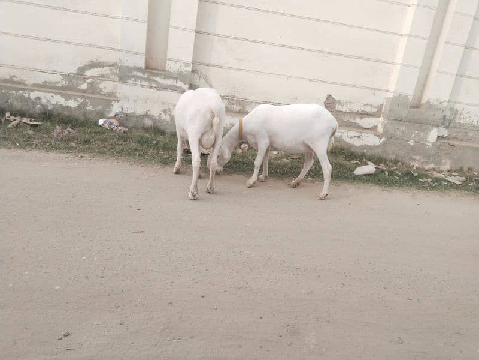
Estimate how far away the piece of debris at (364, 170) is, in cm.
605.5
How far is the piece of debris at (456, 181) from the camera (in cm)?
653.1
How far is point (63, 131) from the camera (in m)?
5.652
